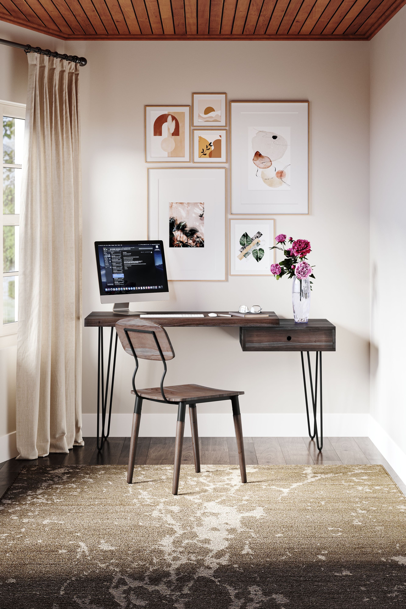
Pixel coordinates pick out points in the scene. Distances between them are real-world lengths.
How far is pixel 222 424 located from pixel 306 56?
8.52 ft

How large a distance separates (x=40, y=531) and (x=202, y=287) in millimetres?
1953

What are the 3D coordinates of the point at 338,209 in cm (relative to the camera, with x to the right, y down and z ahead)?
(94, -65, 383)

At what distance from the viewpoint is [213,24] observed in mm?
3559

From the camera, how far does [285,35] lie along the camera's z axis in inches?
147

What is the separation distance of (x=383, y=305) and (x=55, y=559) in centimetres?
242

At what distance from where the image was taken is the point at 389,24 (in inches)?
132

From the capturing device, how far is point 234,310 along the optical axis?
12.7ft

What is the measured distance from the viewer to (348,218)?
3.83 metres

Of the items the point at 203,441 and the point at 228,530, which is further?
the point at 203,441

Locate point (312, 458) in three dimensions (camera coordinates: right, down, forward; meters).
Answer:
(0.68, 0.95, 3.43)

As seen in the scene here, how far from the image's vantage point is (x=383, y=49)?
347cm

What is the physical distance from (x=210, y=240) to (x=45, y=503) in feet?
6.52

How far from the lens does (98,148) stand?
3818 mm

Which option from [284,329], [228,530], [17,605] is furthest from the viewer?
[284,329]

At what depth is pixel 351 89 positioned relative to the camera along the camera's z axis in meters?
3.79

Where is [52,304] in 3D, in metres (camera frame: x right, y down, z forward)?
(-0.96, 0.00, 3.53)

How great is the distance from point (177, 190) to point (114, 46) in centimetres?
105

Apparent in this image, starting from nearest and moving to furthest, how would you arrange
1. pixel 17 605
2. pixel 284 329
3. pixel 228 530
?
pixel 17 605 → pixel 228 530 → pixel 284 329

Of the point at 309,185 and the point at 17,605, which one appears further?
the point at 309,185

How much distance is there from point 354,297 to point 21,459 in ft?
7.98

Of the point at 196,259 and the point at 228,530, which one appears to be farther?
the point at 196,259

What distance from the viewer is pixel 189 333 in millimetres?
3893
